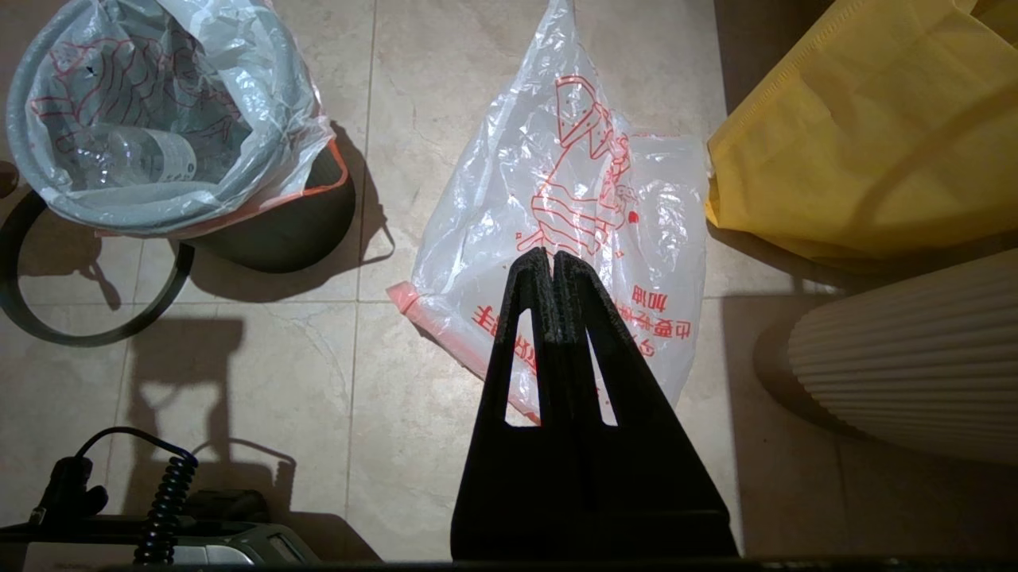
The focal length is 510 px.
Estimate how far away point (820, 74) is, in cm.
46.8
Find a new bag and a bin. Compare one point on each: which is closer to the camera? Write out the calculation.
New bag: at (557, 183), depth ≈ 63.0 cm
Bin: at (279, 230), depth ≈ 55.5 cm
Depths: 55.5 < 63.0
Closer to the camera: bin
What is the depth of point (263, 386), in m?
0.655
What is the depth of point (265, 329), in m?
0.672
